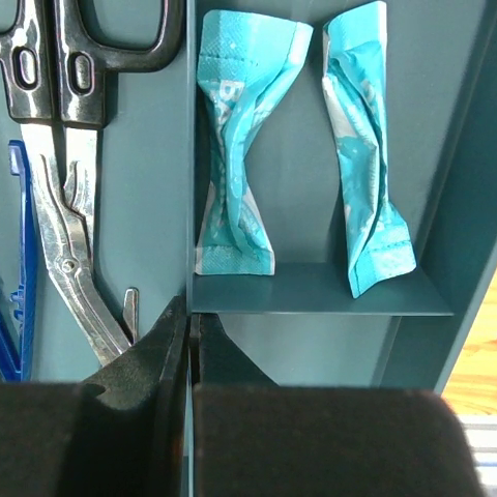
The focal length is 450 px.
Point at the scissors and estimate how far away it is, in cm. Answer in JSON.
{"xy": [57, 62], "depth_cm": 10.9}
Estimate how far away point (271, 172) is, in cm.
13.1
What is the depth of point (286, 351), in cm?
16.8
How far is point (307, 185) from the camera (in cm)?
13.3
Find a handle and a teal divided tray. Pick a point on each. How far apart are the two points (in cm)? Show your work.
Handle: pixel (87, 57), depth ≈ 10.8 cm
Teal divided tray: pixel (487, 56), depth ≈ 11.7 cm
Offset in the image plane ≈ 10.3 cm
Depth offset = 11.7 - 10.8 = 0.9 cm
Straight-line distance = √(offset in the image plane² + depth offset²) = √(10.3² + 0.9²) = 10.3 cm
